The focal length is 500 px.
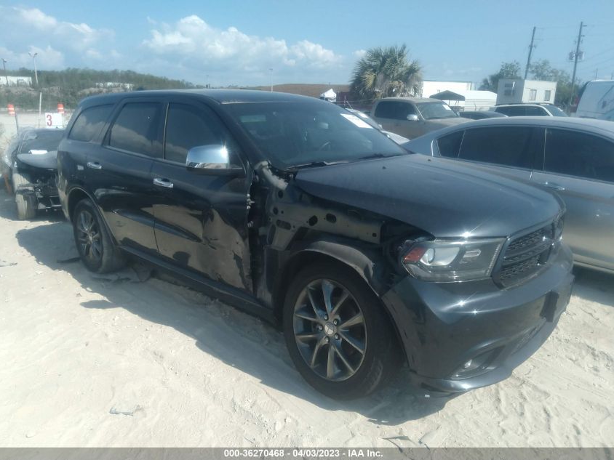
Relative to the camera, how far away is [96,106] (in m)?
5.23

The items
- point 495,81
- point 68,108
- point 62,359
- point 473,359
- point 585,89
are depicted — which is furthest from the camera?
point 495,81

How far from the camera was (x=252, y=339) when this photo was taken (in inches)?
155

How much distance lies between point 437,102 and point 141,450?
12567mm

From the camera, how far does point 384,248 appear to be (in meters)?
2.70

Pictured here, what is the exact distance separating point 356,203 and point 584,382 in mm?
2025

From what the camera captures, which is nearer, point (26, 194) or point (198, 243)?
point (198, 243)

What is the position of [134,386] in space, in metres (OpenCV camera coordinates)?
(-1.17, 1.06, 3.36)

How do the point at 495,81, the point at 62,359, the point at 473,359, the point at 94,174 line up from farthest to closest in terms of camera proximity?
the point at 495,81, the point at 94,174, the point at 62,359, the point at 473,359

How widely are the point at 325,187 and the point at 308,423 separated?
141 cm

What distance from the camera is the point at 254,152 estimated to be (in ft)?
11.1

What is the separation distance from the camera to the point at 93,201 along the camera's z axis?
5.00 m

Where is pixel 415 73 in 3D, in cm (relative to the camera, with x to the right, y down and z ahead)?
(542, -783, 2477)

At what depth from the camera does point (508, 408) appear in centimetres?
307

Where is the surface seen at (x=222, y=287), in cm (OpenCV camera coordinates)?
(-63, 43, 370)

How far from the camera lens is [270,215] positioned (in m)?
3.25

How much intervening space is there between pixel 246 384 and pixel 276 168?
1.46 meters

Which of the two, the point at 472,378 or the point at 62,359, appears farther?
the point at 62,359

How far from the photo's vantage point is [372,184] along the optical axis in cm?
302

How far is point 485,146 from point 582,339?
2387mm

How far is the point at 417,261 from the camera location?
257 cm

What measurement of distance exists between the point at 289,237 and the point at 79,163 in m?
3.07
